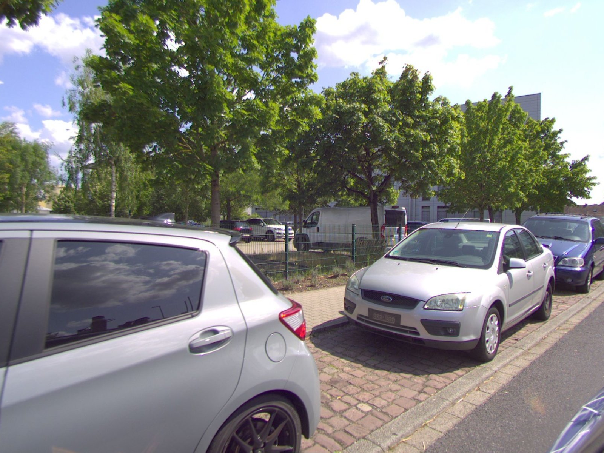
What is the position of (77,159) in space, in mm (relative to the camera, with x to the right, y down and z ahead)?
(-13112, -3783, 21500)

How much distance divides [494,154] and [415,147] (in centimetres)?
1126

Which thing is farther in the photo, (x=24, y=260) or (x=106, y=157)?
(x=106, y=157)

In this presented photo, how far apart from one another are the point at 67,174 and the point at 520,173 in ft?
84.1

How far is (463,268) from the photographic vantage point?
4.43m

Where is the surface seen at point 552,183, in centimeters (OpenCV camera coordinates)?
(1873, -309, 2852)

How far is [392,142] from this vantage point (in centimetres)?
1065

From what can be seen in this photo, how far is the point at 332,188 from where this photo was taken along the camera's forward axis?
13.8 meters

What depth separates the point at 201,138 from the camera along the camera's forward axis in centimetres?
686

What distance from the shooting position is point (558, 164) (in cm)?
2859

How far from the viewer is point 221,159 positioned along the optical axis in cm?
701

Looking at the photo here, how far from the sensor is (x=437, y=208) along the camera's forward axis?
48088 mm

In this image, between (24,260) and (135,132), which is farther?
(135,132)

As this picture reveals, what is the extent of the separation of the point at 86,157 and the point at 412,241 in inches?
856

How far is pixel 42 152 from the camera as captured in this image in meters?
32.5

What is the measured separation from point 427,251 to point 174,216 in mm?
4861

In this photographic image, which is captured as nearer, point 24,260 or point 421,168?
point 24,260

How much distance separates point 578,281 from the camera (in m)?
8.25

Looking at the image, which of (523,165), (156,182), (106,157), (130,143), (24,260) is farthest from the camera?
(106,157)

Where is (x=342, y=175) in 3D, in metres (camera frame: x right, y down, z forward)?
(1.50, -1.83, 14.04)

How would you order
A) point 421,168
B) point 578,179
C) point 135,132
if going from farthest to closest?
point 578,179 > point 421,168 > point 135,132

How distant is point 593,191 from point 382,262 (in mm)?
32099

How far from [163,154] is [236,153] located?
168 cm
